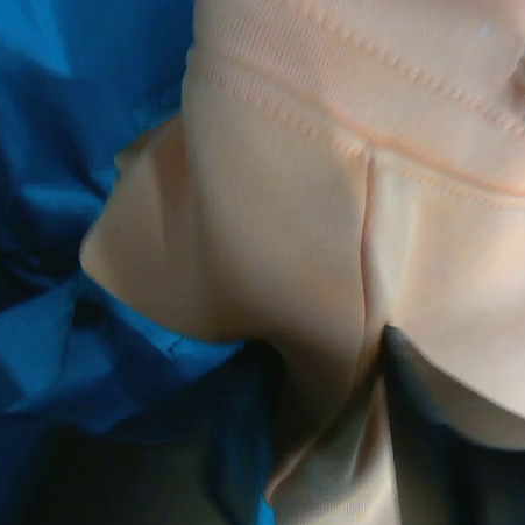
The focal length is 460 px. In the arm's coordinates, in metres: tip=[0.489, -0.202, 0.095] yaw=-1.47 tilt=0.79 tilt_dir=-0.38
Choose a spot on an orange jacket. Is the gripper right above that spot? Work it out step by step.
Orange jacket: pixel (413, 233)
Spot straight below the gripper: (327, 338)
Offset right in the picture ≈ 0.043 m
Offset up in the picture ≈ 0.031 m
Picture right, in the arm's axes = (cos(yaw), sin(yaw)) = (cos(-1.47), sin(-1.47)) = (0.101, -0.995)
Picture up, in the arm's axes = (-sin(yaw), cos(yaw)) = (0.995, 0.101)
Move = offset right × picture right + offset up × picture up = 0.043 × (0.101, -0.995) + 0.031 × (0.995, 0.101) = (0.035, -0.040) m
Goal = tip + move = (0.489, -0.202) + (0.035, -0.040) = (0.524, -0.242) m
Distance to move = √(0.035² + (-0.040)²) = 0.053 m
Lined up (within 0.02 m)? 0.053 ≥ 0.02, so no
